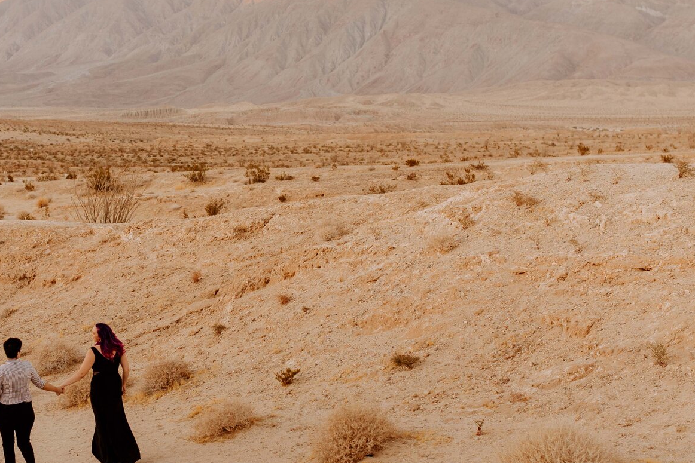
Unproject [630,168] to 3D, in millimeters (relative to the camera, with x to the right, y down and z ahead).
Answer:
(4697, -1064, 18011)

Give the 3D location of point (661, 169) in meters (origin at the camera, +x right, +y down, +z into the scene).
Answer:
(5.17, -1.04, 17.94)

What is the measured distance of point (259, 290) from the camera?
16.2m

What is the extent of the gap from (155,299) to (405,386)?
19.3 ft

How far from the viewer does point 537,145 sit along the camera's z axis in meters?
61.6

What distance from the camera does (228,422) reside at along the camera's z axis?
1189 centimetres

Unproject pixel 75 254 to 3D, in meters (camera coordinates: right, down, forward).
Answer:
(-5.21, 0.46, 19.04)

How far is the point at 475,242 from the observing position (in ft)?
51.2

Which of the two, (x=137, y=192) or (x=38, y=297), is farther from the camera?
(x=137, y=192)

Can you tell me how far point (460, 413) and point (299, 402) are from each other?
212 cm

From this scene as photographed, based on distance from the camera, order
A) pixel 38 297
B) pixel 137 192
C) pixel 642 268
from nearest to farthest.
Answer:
pixel 642 268
pixel 38 297
pixel 137 192

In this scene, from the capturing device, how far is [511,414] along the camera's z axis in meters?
11.5

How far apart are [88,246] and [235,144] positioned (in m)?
53.5

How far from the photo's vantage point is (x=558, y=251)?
48.4ft

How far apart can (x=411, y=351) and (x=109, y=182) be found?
630 inches

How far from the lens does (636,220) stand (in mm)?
15325

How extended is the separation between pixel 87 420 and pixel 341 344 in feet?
11.7

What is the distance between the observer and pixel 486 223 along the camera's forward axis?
16085 mm

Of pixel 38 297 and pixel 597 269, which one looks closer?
pixel 597 269

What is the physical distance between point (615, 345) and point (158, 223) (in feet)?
34.3

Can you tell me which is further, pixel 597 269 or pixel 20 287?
pixel 20 287

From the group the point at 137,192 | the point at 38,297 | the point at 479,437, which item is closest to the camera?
the point at 479,437

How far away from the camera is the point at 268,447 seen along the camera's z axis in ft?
37.7
